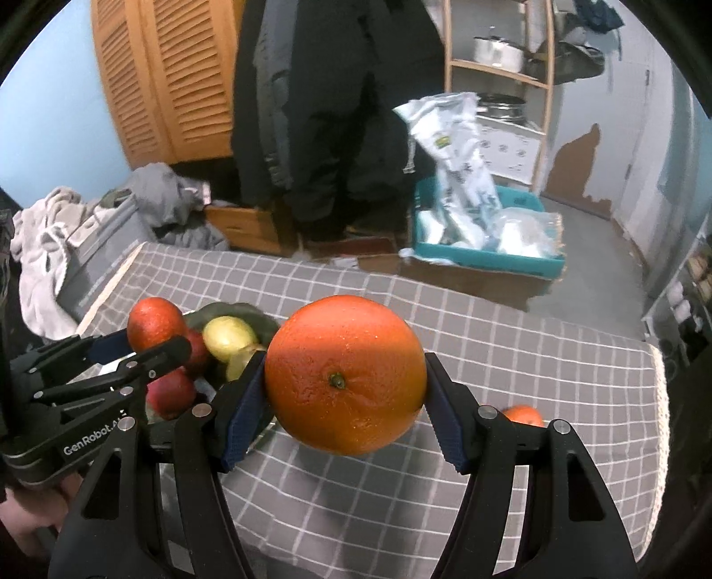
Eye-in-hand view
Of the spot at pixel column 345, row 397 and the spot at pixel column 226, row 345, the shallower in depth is the spot at pixel column 345, row 397.
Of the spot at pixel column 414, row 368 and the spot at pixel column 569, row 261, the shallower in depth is the spot at pixel column 414, row 368.
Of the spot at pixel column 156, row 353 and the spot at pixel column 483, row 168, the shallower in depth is the spot at pixel column 156, row 353.
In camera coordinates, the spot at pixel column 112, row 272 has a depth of 48.6 centimeters.
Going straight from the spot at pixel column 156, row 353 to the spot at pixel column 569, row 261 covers 139.1 centimeters.
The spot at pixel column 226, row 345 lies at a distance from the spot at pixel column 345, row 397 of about 28.3 centimeters.
